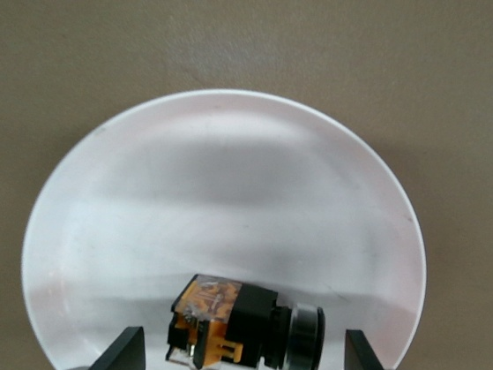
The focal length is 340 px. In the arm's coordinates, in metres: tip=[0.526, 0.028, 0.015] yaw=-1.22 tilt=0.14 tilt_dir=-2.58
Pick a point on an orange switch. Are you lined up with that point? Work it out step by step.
Orange switch: pixel (241, 331)
Where the gripper would land: (247, 337)
Error right in the picture ≈ -0.002 m
Error up in the picture ≈ 0.016 m
Picture right, in the arm's axes = (cos(yaw), sin(yaw)) = (cos(-1.22), sin(-1.22)) = (0.344, -0.939)
Picture up, in the arm's axes = (-sin(yaw), cos(yaw)) = (0.939, 0.344)
Move = error right × picture right + error up × picture up = -0.002 × (0.344, -0.939) + 0.016 × (0.939, 0.344) = (0.014, 0.007) m
Goal = tip + move = (0.526, 0.028) + (0.014, 0.007) = (0.540, 0.035) m
Length of the move = √(0.014² + 0.007²) = 0.016 m
Lined up (within 0.02 m)? 0.016 < 0.02, so yes
